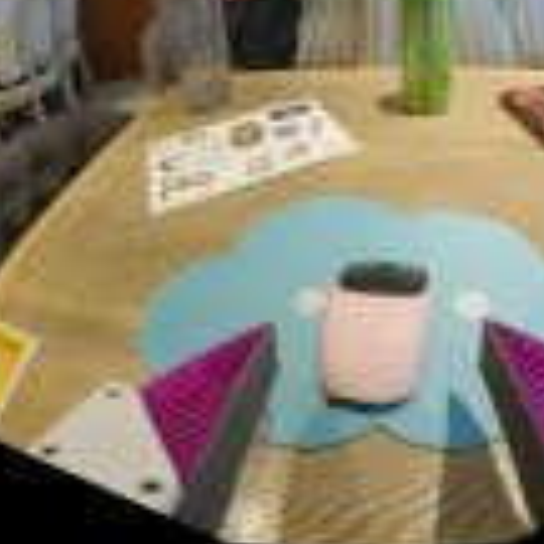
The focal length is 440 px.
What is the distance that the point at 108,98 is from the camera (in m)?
2.865

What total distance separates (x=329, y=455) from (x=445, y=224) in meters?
0.198

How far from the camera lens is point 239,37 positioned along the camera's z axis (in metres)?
1.186

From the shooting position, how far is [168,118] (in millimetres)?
558

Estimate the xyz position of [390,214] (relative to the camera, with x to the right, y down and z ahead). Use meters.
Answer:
(0.094, -0.045, 0.341)

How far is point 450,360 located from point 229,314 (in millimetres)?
145

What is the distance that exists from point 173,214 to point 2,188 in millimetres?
505

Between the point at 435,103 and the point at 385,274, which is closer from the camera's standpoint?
the point at 385,274

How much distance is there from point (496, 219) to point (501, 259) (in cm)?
4.8

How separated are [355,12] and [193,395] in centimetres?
131.9

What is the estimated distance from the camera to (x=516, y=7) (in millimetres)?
977

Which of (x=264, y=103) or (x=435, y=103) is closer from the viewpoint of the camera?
(x=435, y=103)

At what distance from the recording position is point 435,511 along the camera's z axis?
7.15 inches

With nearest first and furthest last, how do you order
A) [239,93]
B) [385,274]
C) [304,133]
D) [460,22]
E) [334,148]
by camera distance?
[385,274] < [334,148] < [304,133] < [239,93] < [460,22]

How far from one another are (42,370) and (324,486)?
8.40 inches

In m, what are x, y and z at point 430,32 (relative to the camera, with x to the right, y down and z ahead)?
(0.156, -0.239, 0.376)

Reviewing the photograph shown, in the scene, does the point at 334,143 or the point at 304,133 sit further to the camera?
the point at 304,133

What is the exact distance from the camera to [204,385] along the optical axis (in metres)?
0.126

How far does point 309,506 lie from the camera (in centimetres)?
20.0

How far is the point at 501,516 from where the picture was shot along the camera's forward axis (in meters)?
0.168

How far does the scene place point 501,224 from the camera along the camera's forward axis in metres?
0.304

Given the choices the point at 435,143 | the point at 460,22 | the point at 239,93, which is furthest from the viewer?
the point at 460,22

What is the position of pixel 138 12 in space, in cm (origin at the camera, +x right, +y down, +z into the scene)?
(-108.9, -180.0, 275.1)
